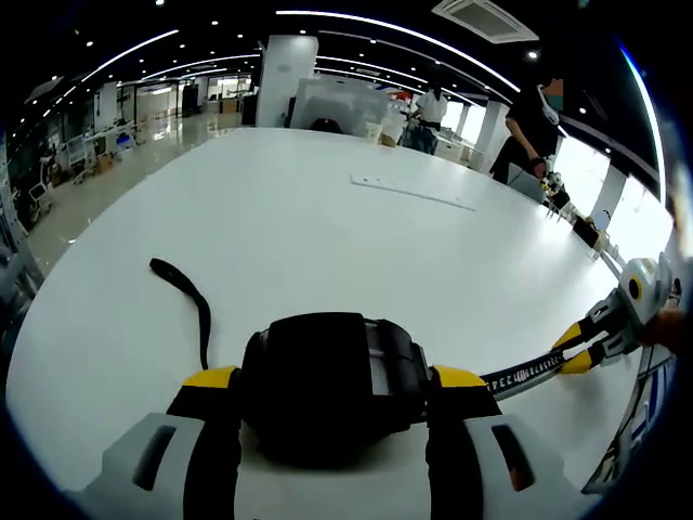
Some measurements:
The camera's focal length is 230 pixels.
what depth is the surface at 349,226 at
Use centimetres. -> ~29.3 centimeters.
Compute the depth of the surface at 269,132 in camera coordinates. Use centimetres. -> ~73.8 centimeters.
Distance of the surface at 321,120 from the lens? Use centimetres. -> ~89.1 centimeters.
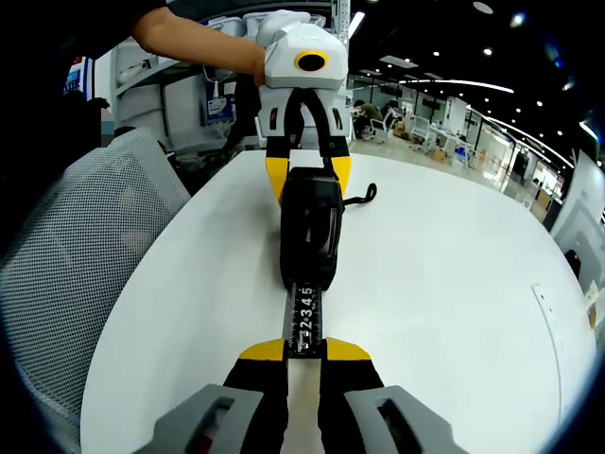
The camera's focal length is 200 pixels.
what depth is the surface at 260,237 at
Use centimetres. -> ~22.0 centimeters.
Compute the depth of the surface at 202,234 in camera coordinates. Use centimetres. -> ~22.1 centimeters.
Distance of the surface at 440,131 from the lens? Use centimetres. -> ~297.0 centimeters.
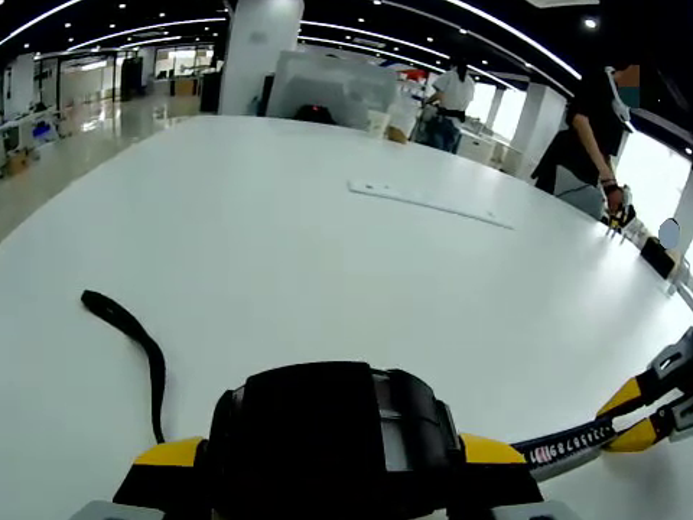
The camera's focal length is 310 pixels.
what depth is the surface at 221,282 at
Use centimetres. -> ~22.3 centimeters.
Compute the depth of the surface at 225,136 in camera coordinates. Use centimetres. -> ~62.0 centimeters.
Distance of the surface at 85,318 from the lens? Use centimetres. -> ~15.7 centimeters.
